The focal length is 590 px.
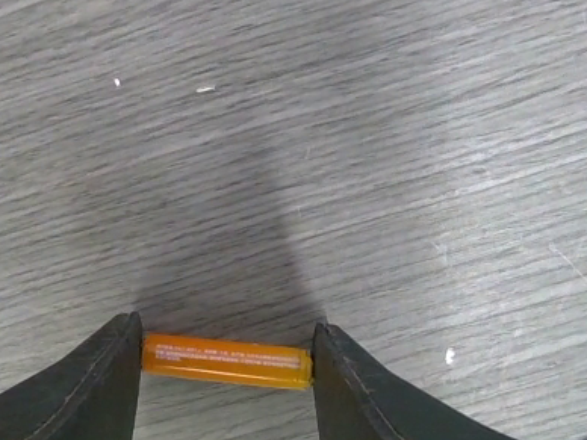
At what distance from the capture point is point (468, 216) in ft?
0.49

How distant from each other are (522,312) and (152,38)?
0.371 ft

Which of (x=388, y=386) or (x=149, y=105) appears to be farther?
(x=149, y=105)

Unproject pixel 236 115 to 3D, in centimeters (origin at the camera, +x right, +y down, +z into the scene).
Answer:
(-1.4, -2.5, 14.5)

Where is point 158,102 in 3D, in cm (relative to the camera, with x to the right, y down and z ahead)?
(-3.3, -2.8, 14.4)

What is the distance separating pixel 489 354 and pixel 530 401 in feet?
0.06

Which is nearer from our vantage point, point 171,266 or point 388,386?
point 388,386

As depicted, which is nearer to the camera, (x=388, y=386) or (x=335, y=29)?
(x=388, y=386)

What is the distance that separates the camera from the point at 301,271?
0.488 feet

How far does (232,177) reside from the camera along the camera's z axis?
0.479 feet

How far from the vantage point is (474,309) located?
152 millimetres

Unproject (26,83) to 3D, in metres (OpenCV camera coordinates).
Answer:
(-0.065, -0.033, 0.142)

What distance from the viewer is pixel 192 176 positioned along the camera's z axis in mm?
146

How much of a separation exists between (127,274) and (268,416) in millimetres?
52

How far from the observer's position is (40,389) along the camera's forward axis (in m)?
0.09

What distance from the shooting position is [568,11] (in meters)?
0.15

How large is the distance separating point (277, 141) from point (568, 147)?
69mm

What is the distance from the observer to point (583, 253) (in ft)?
0.50

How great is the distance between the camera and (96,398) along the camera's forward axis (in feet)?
0.32

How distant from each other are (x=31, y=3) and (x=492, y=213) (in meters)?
0.12
